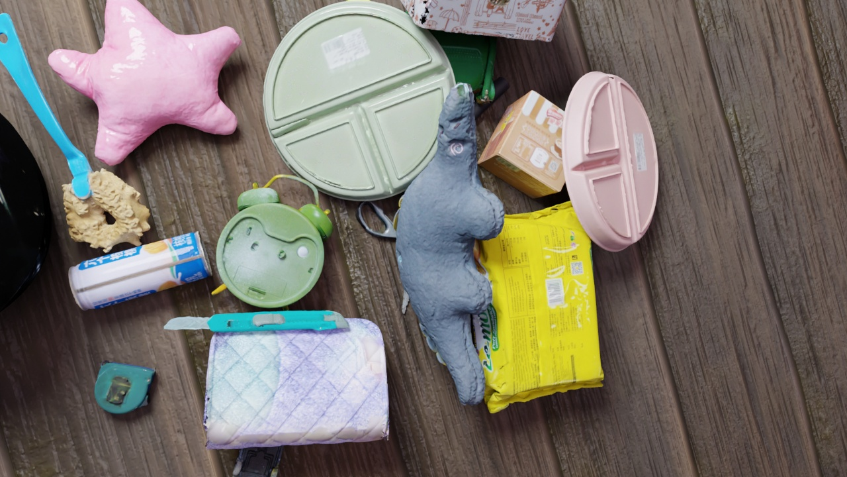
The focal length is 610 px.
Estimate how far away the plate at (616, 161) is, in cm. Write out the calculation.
Edge pixels: (610, 74), (609, 251)
True span ~ 22.3 cm
Span in the image = sqrt((610 - 609)**2 + (251 - 74)**2) = 177 px
Depth = focal length * true span / span in the image = 610 * 22.3 / 177 = 76.9 cm
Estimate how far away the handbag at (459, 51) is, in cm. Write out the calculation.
Edge pixels: (424, 0), (495, 100)
True span ~ 15.1 cm
Span in the image = sqrt((495 - 424)**2 + (100 - 0)**2) = 123 px
Depth = focal length * true span / span in the image = 610 * 15.1 / 123 = 74.9 cm
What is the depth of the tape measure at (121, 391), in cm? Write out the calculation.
Edge pixels: (94, 387), (149, 387)
True span ~ 6.1 cm
Span in the image = 149 - 94 = 55 px
Depth = focal length * true span / span in the image = 610 * 6.1 / 55 = 67.7 cm
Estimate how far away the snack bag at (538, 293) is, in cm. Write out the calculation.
Edge pixels: (525, 213), (542, 396)
True span ~ 22.6 cm
Span in the image = sqrt((542 - 525)**2 + (396 - 213)**2) = 184 px
Depth = focal length * true span / span in the image = 610 * 22.6 / 184 = 74.9 cm
